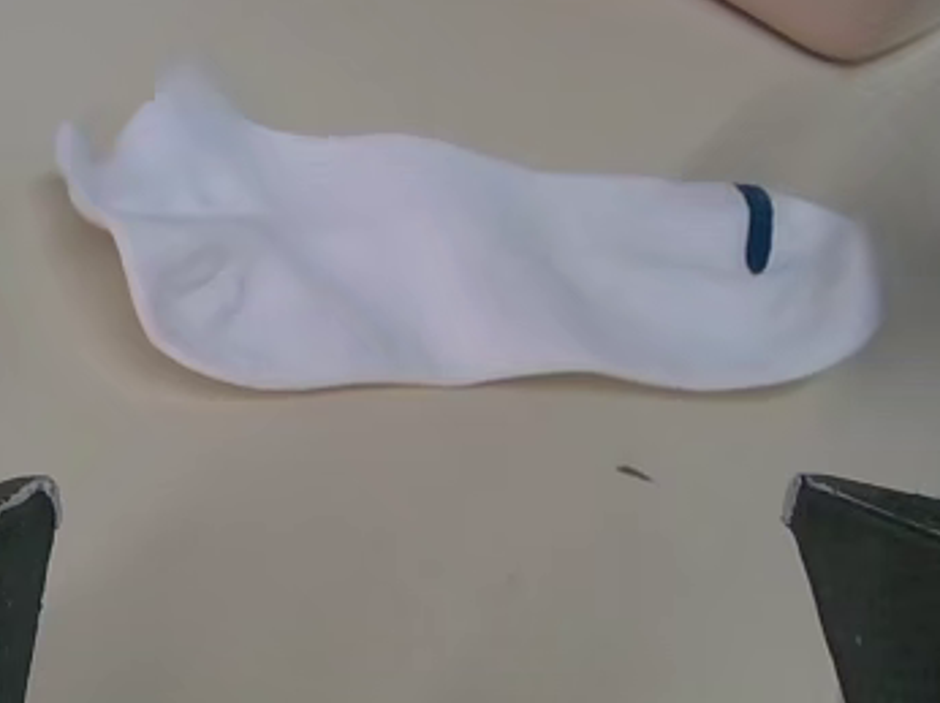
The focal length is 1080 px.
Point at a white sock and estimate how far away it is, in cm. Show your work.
Pixel: (289, 259)
Endpoints: (75, 199), (841, 359)
Apparent span = sqrt((841 - 75)**2 + (359 - 199)**2) = 783 px
Physical span ~ 19.5 cm
Depth = focal length * physical span / apparent span = 1080 * 19.5 / 783 = 26.9 cm
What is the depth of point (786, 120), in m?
0.372
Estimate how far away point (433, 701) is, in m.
0.178
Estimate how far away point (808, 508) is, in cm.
9.8
